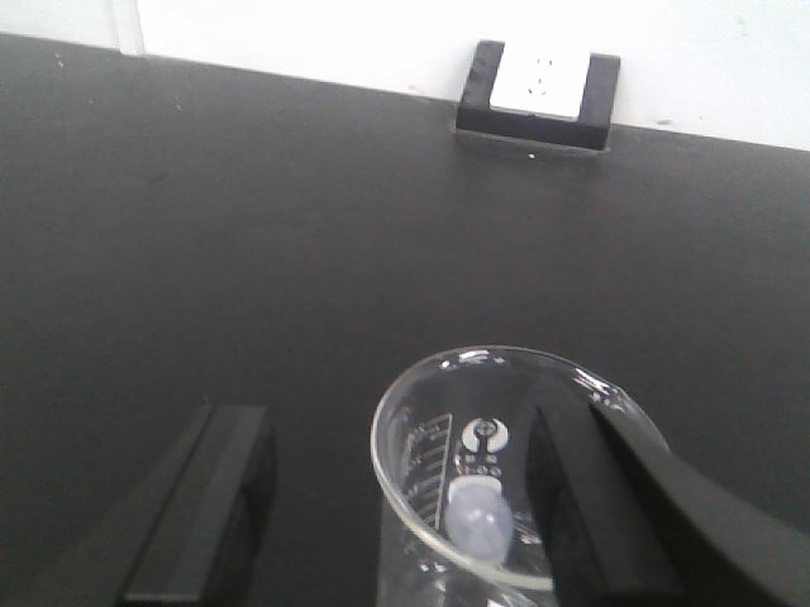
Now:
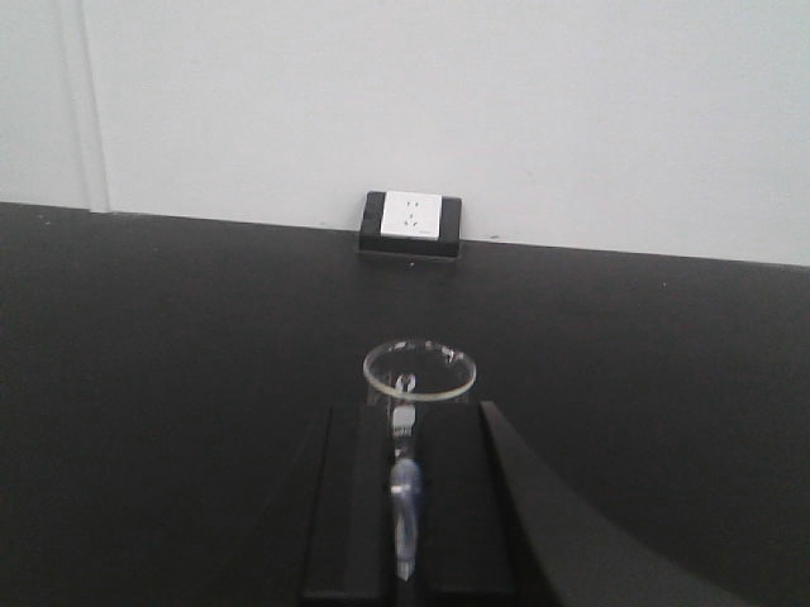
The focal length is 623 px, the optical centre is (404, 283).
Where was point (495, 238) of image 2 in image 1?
[666, 124]
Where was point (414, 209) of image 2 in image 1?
[546, 70]
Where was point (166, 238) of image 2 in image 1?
[199, 93]
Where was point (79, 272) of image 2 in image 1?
[66, 131]
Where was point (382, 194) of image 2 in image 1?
[500, 44]
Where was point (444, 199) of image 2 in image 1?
[594, 57]
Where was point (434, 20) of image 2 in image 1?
out of view
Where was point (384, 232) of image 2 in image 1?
[495, 103]
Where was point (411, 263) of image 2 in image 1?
[532, 154]
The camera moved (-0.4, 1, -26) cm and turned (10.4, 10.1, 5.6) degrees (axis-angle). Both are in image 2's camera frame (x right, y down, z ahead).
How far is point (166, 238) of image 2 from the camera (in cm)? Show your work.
In image 1: (199, 93)
Lens distortion: small
With the camera's turn undone = (199, 93) rotated by (-10.4, -10.1, -5.6) degrees = (65, 228)
Parallax in x = 65 - 166 = -101 px
Pixels from centre = 65 - 404 = -339 px
Depth = (focal length × move right - pixels from centre × move ahead) / parallax = (623 × (-0.4) - (-339) × (-26)) / (-101) = (-249.2 - 8814) / (-101) = -9063.2 / (-101) = 89.7 cm
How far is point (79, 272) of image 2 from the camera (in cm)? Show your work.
In image 1: (66, 131)
Lens distortion: small
With the camera's turn undone = (66, 131) rotated by (-10.4, -10.1, -5.6) degrees = (-92, 278)
Parallax in x = -92 - 79 = -171 px
Pixels from centre = -92 - 404 = -496 px
Depth = (focal length × move right - pixels from centre × move ahead) / parallax = (623 × (-0.4) - (-496) × (-26)) / (-171) = (-249.2 - 12896) / (-171) = -13145.2 / (-171) = 76.9 cm
